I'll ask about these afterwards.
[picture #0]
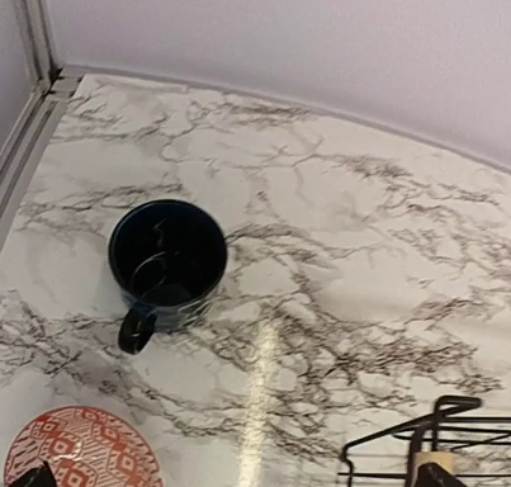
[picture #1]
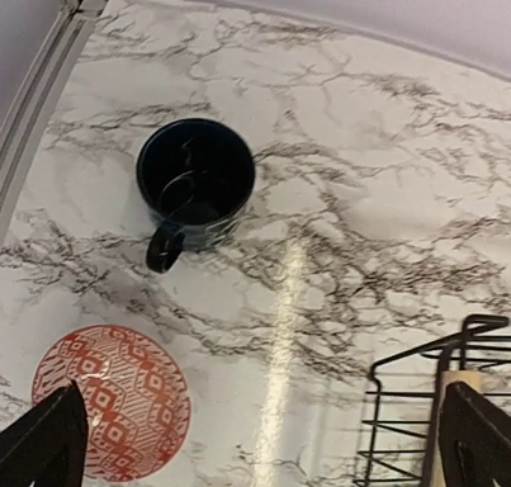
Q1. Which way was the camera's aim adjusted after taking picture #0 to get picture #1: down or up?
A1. Down.

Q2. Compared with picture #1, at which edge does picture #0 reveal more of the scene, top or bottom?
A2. Top.

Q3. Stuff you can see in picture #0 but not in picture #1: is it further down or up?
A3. Up.

